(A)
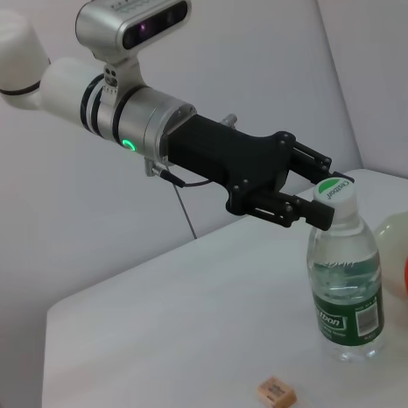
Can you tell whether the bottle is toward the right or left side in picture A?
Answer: right
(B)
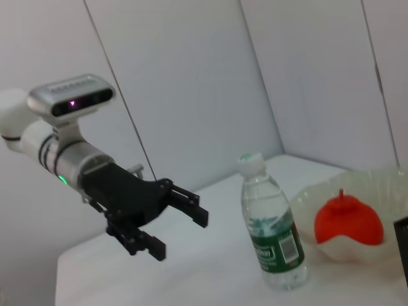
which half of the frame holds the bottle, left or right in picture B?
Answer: right
